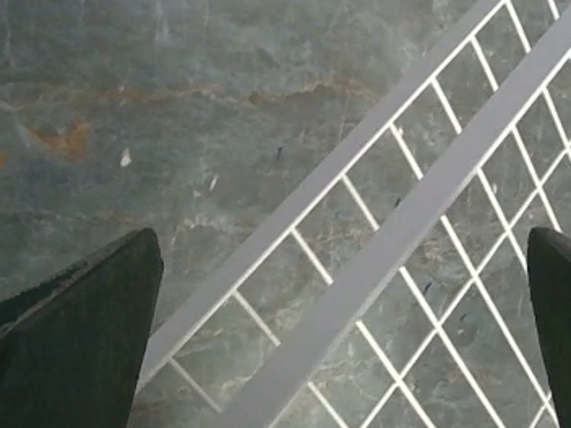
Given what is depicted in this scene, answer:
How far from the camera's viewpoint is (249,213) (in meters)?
0.243

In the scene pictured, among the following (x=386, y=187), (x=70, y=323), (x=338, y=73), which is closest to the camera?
(x=70, y=323)

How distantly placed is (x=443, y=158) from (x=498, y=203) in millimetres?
179

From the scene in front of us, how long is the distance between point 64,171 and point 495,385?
248 millimetres

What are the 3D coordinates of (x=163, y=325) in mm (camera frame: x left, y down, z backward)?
(40, 37, -221)

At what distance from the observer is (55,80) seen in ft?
0.656

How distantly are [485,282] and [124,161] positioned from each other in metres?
0.197

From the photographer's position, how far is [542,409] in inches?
14.29

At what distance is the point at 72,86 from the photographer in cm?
20.3

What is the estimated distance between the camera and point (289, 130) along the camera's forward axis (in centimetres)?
24.7

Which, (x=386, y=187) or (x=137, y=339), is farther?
(x=386, y=187)

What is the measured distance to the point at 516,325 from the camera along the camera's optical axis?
1.117 feet

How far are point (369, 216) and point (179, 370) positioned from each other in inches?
3.96

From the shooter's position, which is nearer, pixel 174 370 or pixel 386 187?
pixel 174 370

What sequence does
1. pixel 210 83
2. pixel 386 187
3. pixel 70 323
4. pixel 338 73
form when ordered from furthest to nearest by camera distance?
1. pixel 386 187
2. pixel 338 73
3. pixel 210 83
4. pixel 70 323

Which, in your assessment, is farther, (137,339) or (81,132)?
(81,132)

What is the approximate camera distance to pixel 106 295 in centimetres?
12.2

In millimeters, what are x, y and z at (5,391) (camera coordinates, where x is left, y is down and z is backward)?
(37, 23, -89)

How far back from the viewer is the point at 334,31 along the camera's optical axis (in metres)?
0.253

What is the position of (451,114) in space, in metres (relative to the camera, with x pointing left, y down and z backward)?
(-0.078, -0.047, -0.290)

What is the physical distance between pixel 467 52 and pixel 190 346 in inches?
7.29

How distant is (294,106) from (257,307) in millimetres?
79

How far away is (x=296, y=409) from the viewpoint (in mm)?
266
